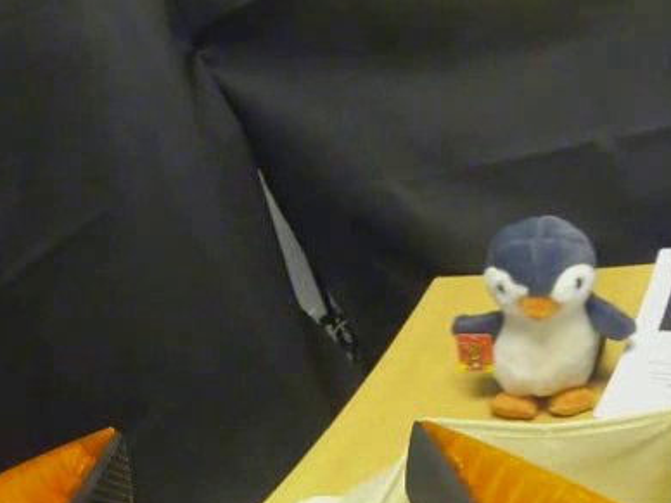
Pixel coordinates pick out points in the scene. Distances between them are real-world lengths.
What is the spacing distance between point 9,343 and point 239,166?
1.757 ft

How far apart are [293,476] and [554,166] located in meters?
0.601

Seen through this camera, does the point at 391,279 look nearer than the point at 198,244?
No

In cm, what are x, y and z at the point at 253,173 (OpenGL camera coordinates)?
(-15.0, 16.4, -102.9)

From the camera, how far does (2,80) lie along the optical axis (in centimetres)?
66.5

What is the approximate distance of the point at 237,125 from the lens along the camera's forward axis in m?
1.013

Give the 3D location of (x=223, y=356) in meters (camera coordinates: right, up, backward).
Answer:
(-0.191, -0.214, -0.967)

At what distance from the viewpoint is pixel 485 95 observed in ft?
2.566

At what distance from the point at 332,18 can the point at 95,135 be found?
0.426m

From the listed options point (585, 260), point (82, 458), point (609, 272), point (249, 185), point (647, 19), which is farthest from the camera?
point (249, 185)

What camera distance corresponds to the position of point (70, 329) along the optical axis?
0.767 meters

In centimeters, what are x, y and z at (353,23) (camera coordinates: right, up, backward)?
(3.6, 40.1, -81.0)

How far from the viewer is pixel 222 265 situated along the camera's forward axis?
96.4cm

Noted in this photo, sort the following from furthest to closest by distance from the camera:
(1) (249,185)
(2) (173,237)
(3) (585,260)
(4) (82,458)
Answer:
(1) (249,185) > (2) (173,237) > (3) (585,260) > (4) (82,458)

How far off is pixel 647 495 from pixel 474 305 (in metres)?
0.470

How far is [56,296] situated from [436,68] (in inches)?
26.79

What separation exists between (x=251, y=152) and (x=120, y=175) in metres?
0.291

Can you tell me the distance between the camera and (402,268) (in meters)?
1.053

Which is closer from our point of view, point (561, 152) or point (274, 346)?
point (561, 152)

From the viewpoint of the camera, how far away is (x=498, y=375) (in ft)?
1.905

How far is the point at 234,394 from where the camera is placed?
0.980 m

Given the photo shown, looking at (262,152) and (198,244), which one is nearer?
(198,244)

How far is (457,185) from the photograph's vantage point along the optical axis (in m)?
0.892
